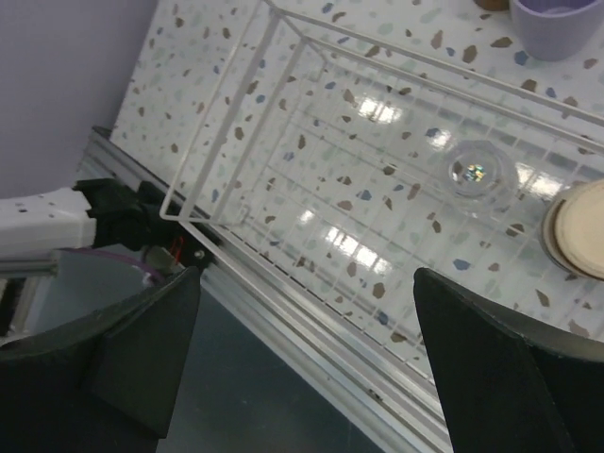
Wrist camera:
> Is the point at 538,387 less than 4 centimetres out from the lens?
no
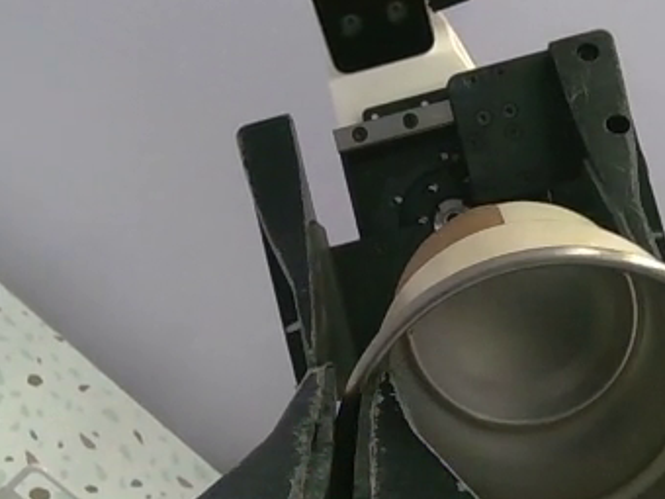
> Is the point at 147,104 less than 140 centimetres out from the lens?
yes
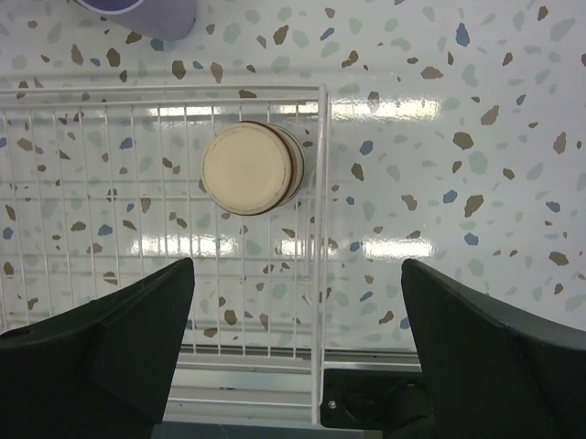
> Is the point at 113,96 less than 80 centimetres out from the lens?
yes
